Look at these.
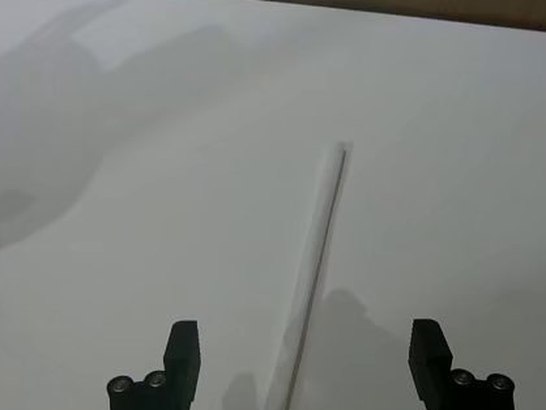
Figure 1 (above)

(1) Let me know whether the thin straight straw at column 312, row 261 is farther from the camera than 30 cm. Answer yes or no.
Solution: No.
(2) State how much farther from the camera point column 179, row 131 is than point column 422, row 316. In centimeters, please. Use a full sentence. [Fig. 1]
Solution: Measured from the camera, point column 179, row 131 sits behind point column 422, row 316 by 8.1 cm.
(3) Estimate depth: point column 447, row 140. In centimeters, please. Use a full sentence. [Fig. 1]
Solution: The estimated depth of point column 447, row 140 from the camera is 29.4 cm.
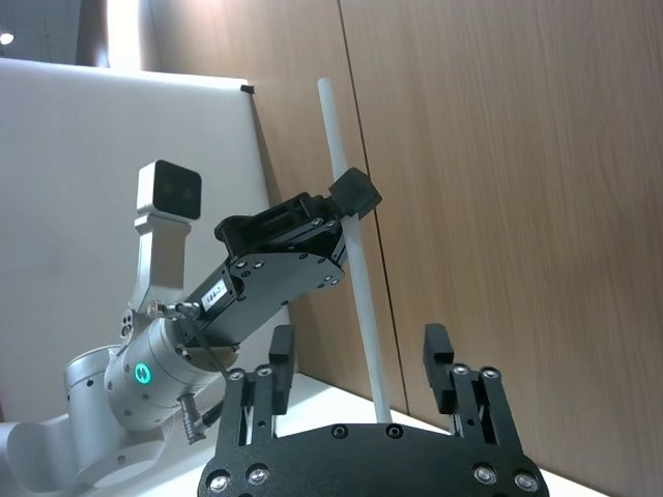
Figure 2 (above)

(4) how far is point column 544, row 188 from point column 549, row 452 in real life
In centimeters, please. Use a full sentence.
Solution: Measured in 3D, the distance from point column 549, row 452 to point column 544, row 188 is 31.4 cm.
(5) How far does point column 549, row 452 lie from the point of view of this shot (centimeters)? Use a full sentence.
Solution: Relative to the camera, point column 549, row 452 sits at a depth of 48.2 cm.
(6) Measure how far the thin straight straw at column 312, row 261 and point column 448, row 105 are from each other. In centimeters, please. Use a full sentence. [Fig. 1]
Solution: The thin straight straw at column 312, row 261 and point column 448, row 105 sit about 14.0 cm from each other.
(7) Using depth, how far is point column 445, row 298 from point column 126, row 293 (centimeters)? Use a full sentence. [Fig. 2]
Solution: The real-world distance between point column 445, row 298 and point column 126, row 293 is approximately 58.3 cm.
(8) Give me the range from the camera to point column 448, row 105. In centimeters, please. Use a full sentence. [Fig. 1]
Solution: In camera coordinates, point column 448, row 105 has a depth of 31.2 cm.
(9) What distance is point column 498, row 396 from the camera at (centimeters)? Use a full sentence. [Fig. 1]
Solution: The depth of point column 498, row 396 is 13.9 cm.
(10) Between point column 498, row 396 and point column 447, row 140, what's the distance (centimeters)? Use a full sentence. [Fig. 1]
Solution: The segment joining point column 498, row 396 and point column 447, row 140 has a length of 18.3 cm.
